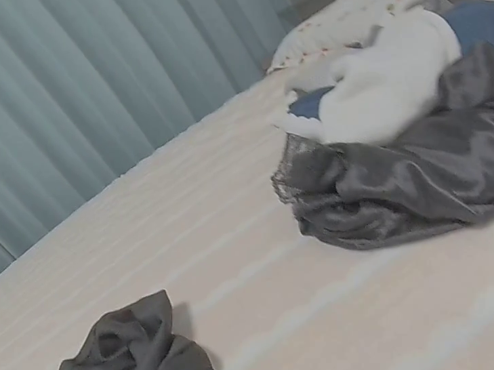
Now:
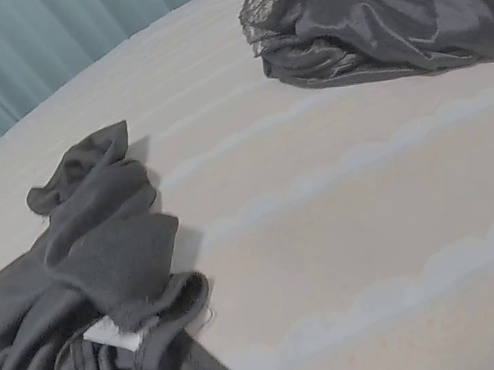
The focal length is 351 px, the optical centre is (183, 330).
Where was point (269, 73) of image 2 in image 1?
[305, 231]
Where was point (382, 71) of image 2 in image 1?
[432, 229]
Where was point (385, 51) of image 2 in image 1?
[433, 208]
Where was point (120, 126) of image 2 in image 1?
[161, 297]
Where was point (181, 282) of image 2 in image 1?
out of view
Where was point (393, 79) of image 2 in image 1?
[443, 236]
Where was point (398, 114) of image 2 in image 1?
[466, 282]
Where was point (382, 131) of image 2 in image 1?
[458, 304]
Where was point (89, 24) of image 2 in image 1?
[77, 161]
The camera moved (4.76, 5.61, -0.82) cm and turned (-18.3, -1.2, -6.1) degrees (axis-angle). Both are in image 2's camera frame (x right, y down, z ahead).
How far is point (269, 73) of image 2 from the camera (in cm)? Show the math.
Match in image 1: (305, 231)
Lens distortion: too large to triangulate
Depth ≈ 23.4 cm
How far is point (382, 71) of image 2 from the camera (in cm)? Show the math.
Match in image 1: (432, 229)
Lens distortion: too large to triangulate
Depth ≈ 16.4 cm
